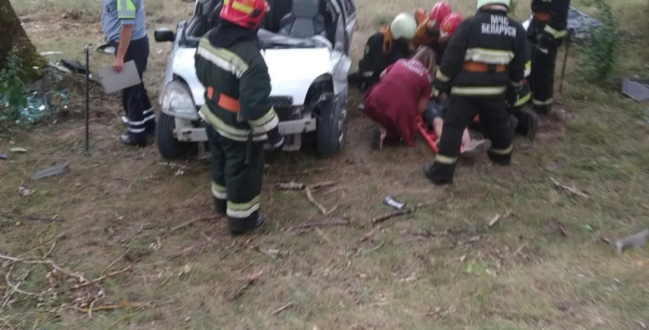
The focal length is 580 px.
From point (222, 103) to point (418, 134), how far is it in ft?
9.26

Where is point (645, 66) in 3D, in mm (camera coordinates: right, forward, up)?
(4634, 8453, 1418)

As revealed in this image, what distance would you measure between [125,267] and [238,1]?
197 cm

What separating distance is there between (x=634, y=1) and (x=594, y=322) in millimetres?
9643

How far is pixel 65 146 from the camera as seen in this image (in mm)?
5984

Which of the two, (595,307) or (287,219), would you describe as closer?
(595,307)

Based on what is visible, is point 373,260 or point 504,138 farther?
point 504,138

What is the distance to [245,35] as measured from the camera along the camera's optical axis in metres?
3.89

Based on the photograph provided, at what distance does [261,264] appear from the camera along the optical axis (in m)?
4.14

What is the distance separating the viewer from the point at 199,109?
4910mm

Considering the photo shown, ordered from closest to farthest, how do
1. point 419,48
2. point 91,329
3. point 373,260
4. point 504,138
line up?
point 91,329 → point 373,260 → point 504,138 → point 419,48

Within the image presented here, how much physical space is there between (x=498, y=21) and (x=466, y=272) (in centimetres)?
210

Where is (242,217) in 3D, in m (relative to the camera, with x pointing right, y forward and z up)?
(-0.62, 4.41, -0.40)

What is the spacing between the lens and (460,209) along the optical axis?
16.0 ft

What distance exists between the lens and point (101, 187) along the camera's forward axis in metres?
5.21

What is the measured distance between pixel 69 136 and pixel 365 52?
3656mm

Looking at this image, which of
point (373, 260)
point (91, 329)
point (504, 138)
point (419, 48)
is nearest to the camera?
point (91, 329)

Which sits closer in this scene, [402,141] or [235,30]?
[235,30]

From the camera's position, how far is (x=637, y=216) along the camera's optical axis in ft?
15.5

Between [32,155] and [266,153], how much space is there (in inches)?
91.6

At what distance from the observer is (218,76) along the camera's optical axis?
13.2ft

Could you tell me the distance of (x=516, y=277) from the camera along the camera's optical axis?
3.89 meters

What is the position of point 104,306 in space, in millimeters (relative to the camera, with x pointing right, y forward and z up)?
(-1377, 3662, -884)
